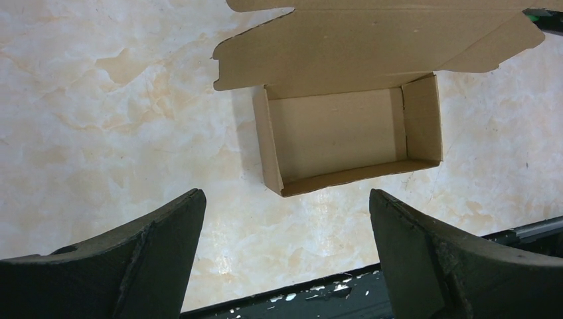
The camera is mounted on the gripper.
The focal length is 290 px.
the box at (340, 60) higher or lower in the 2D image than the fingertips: Higher
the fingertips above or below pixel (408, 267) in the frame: Above
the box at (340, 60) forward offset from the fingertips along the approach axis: 0.126 m
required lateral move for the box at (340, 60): Right
